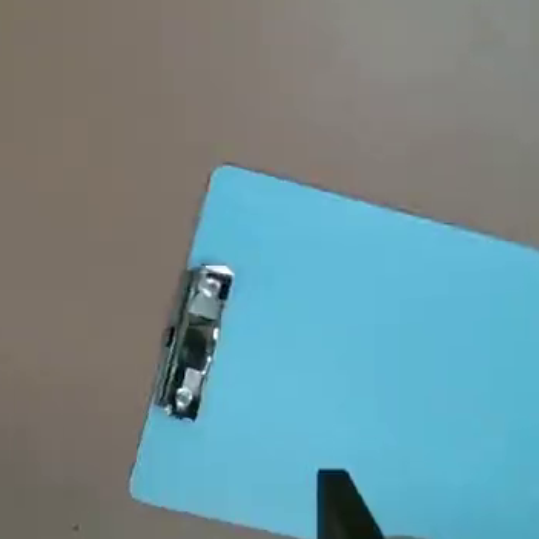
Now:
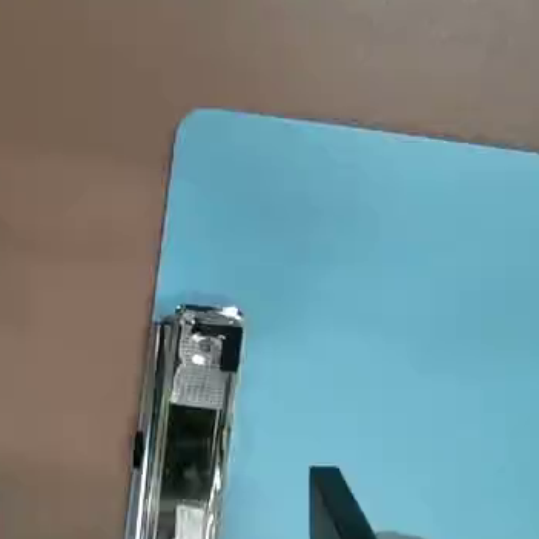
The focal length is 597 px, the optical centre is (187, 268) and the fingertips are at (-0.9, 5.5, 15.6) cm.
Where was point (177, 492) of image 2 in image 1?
[187, 361]
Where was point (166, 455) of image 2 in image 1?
[184, 340]
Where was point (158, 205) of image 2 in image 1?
[197, 204]
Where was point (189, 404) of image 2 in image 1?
[200, 315]
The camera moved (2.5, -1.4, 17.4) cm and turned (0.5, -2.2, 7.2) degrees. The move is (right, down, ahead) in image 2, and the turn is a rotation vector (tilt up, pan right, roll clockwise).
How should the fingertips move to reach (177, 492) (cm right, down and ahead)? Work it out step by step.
In image 1: (187, 361)
Lens distortion: small
With the camera's turn undone = (187, 361) rotated by (-0.5, 2.2, -7.2) degrees = (222, 364)
Parallax in y = 364 - 492 = -128 px
Pixels from centre = 364 - 268 = 96 px
Depth = (focal length · move down - pixels from centre · move ahead) / parallax = (597 · (-1.4) - 96 · 17.4) / (-128) = (-835.8 - 1670.4) / (-128) = -2506.2 / (-128) = 19.6 cm
Right of the camera = (x - centre x) · depth / focal length = (177 - 187) · 19.6 / 597 = -0.3 cm
Down from the camera = (y - centre y) · depth / focal length = (492 - 268) · 19.6 / 597 = 7.4 cm
From the fingertips = (right, down, depth) - fingertips = (-0.3, 7.4, 19.6) - (-0.9, 5.5, 15.6) = (0.6, 1.9, 4.0) cm
Between the fingers? no
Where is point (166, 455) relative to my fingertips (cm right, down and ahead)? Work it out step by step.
In image 1: (184, 340)
Lens distortion: small
With the camera's turn undone = (184, 340) rotated by (-0.5, 2.2, -7.2) degrees = (216, 344)
Parallax in y = 344 - 455 = -111 px
Pixels from centre = 344 - 268 = 76 px
Depth = (focal length · move down - pixels from centre · move ahead) / parallax = (597 · (-1.4) - 76 · 17.4) / (-111) = (-835.8 - 1322.4) / (-111) = -2158.2 / (-111) = 19.4 cm
Right of the camera = (x - centre x) · depth / focal length = (166 - 187) · 19.4 / 597 = -0.7 cm
Down from the camera = (y - centre y) · depth / focal length = (455 - 268) · 19.4 / 597 = 6.1 cm
From the fingertips = (right, down, depth) - fingertips = (-0.7, 6.1, 19.4) - (-0.9, 5.5, 15.6) = (0.2, 0.6, 3.8) cm
Between the fingers? no
